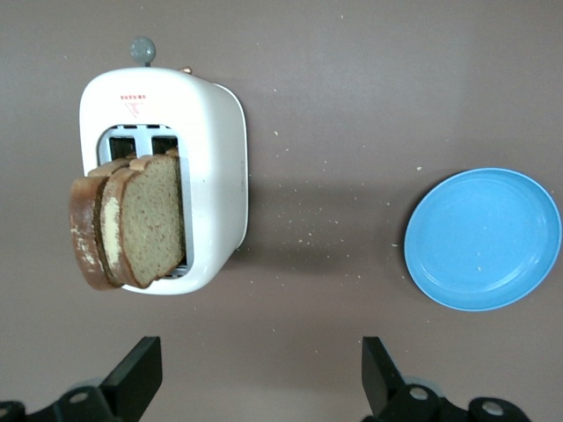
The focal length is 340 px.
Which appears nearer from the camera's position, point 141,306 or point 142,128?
point 142,128

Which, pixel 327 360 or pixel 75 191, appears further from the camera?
pixel 327 360

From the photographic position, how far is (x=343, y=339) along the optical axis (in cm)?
52.3

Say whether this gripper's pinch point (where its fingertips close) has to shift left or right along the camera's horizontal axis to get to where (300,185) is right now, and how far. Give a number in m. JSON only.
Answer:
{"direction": "right", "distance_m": 0.032}

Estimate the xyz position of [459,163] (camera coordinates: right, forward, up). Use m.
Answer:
(0.230, 0.446, 0.068)

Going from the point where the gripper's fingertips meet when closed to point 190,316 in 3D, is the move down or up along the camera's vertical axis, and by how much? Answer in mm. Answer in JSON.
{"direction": "down", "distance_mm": 99}

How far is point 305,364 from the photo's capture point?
0.539m

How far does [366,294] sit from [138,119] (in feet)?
1.241

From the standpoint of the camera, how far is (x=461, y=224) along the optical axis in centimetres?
45.9

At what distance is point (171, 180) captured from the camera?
0.316 metres

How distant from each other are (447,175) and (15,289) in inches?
26.98

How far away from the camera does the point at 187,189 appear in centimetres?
31.9

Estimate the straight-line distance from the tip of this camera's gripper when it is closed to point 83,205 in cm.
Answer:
18.1

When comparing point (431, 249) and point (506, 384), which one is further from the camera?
point (506, 384)

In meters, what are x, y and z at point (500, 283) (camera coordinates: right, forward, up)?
(0.300, 0.471, -0.096)

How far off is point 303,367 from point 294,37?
0.481 m

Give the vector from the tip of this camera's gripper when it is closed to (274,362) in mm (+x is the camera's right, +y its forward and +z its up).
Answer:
(-5, 378, -174)

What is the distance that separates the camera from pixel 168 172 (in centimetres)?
30.9

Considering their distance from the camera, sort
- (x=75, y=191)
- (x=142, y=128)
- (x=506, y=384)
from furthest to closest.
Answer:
1. (x=506, y=384)
2. (x=142, y=128)
3. (x=75, y=191)

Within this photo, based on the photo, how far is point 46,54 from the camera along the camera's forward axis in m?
0.456

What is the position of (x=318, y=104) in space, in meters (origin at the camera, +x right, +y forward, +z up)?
(0.044, 0.444, 0.145)

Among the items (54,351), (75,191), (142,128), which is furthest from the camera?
(54,351)

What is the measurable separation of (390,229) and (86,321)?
0.502m

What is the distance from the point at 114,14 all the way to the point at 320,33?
0.267 m

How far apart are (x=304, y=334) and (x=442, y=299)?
20.7cm

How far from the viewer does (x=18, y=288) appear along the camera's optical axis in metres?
0.550

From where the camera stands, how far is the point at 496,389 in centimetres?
52.1
